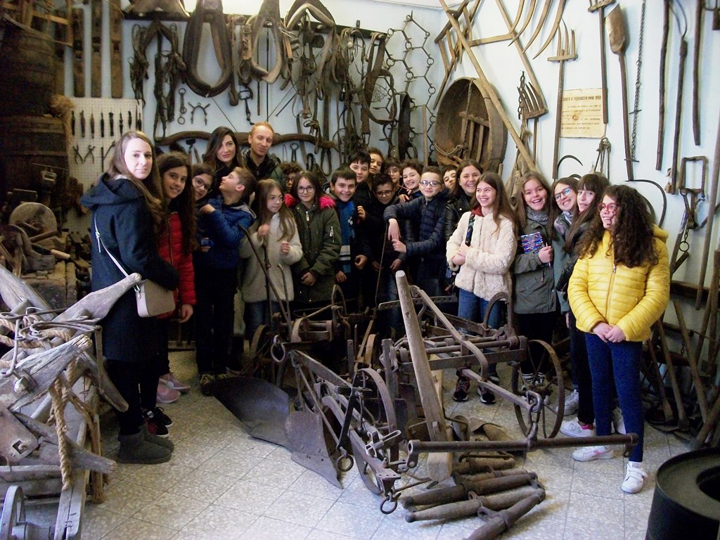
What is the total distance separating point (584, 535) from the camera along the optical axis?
2789 mm

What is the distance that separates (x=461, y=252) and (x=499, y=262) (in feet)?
0.94

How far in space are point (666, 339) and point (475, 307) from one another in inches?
46.7

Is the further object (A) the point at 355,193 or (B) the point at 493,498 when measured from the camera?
(A) the point at 355,193

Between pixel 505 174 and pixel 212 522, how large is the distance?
405cm

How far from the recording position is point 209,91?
5867 mm

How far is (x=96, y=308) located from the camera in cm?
300

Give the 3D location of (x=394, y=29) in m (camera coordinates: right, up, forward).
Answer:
(0.35, 2.44, 6.68)

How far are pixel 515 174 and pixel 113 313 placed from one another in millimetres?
3513

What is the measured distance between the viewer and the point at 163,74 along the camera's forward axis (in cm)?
579

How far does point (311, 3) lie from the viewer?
6.07 m

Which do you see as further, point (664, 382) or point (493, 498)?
point (664, 382)

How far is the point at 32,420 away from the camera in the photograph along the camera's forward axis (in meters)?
2.49

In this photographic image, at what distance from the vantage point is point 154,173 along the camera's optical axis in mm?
3221

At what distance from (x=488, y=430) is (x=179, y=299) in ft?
6.41

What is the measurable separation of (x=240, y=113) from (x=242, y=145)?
13.4 inches

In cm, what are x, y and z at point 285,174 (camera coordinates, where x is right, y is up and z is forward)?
(-62, 80, 549)

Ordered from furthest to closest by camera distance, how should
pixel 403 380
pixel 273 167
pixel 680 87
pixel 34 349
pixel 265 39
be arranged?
pixel 265 39, pixel 273 167, pixel 680 87, pixel 403 380, pixel 34 349

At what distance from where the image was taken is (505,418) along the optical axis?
400 centimetres

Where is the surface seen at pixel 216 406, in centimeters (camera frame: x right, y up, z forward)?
(-89, -85, 410)

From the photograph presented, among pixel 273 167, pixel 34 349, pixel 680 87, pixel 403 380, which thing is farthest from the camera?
pixel 273 167

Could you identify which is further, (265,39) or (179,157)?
(265,39)

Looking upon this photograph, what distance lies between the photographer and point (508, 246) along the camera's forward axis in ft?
13.5
